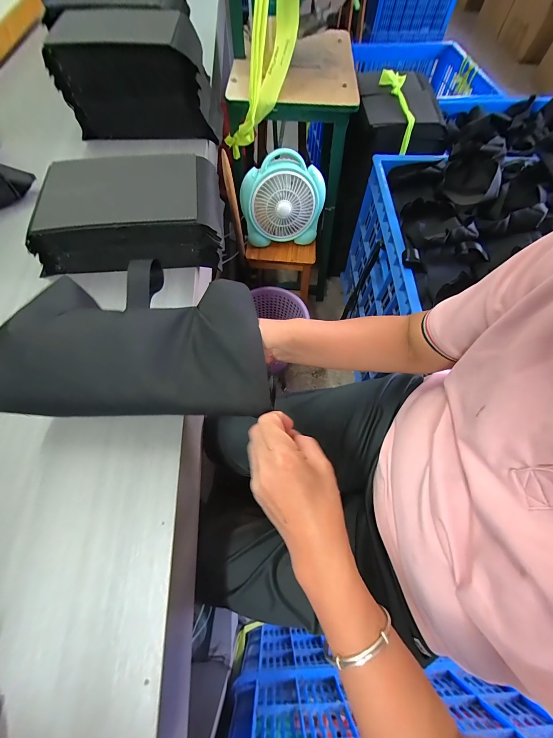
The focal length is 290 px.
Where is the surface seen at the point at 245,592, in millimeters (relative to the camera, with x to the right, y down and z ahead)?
(-44, 318, 407)

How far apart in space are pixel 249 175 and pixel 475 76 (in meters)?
1.464

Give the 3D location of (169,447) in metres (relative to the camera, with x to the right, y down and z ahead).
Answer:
(-0.131, 0.096, 0.350)

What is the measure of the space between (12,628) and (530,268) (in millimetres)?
579

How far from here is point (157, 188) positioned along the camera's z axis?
44.4 centimetres

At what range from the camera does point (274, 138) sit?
999 millimetres

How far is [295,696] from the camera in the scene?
1.827 ft

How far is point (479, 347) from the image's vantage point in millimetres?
276

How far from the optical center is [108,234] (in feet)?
1.303

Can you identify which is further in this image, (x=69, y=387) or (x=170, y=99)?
(x=170, y=99)

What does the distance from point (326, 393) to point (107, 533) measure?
35.8 cm

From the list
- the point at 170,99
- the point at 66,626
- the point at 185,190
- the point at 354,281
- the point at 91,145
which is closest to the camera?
the point at 66,626

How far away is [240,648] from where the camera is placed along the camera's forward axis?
28.23 inches

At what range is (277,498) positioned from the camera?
0.796 feet

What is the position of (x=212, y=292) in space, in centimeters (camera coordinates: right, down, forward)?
(-6.9, -8.3, 31.1)

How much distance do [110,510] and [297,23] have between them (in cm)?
105.8

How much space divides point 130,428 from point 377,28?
288.4 centimetres

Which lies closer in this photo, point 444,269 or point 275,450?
point 275,450

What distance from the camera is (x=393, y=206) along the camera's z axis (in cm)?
77.9

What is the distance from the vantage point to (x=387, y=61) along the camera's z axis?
1630 mm

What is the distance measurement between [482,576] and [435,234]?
75.7 cm

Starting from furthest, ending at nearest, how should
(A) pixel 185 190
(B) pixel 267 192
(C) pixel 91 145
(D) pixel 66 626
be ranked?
1. (B) pixel 267 192
2. (C) pixel 91 145
3. (A) pixel 185 190
4. (D) pixel 66 626

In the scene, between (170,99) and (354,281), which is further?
(354,281)
